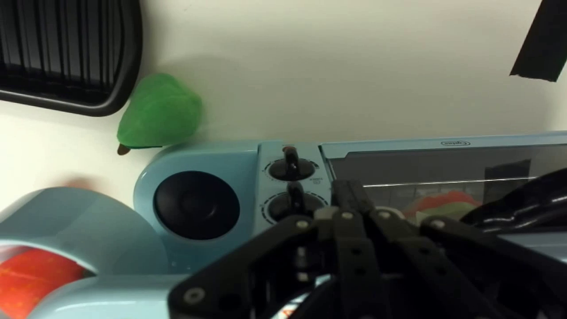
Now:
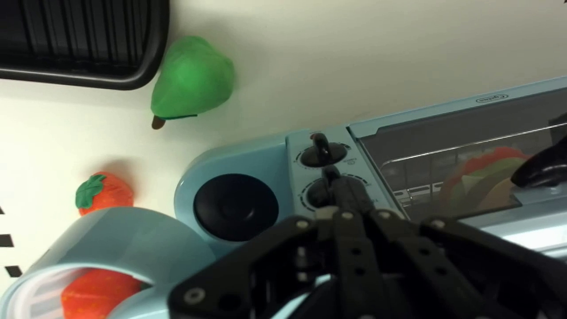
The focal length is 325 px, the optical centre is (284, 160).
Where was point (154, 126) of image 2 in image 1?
[119, 152]
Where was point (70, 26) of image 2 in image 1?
[44, 49]
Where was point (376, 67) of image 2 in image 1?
[335, 115]
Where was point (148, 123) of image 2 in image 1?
[114, 148]
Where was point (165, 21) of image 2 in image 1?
[138, 57]
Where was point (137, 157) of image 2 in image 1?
[101, 177]
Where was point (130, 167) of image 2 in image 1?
[92, 185]
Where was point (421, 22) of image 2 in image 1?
[378, 80]
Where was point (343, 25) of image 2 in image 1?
[307, 76]
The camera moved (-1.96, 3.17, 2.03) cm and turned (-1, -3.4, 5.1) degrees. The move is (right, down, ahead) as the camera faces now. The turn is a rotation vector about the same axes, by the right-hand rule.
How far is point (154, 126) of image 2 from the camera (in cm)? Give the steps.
In image 1: (119, 152)
Lens distortion: small
Without the rotation = (119, 152) rotated by (1, 3.4, -5.1) degrees = (142, 160)
Disparity in y = 160 - 126 = 34 px
Pixels from centre = 160 - 160 = 0 px
Depth = (focal length * move down - pixels from centre * move ahead) / disparity = (325 * 3.17 - 0 * 2.03) / 34 = (1030.25 - 0) / 34 = 1030.25 / 34 = 30.3 cm
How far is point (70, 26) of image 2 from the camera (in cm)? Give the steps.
In image 1: (44, 49)
Lens distortion: small
Without the rotation = (44, 49) rotated by (1, 3.4, -5.1) degrees = (63, 68)
Disparity in y = 68 - 26 = 42 px
Pixels from centre = 68 - 160 = -92 px
Depth = (focal length * move down - pixels from centre * move ahead) / disparity = (325 * 3.17 - (-92) * 2.03) / 42 = (1030.25 - (-186.76)) / 42 = 1217.01 / 42 = 29.0 cm
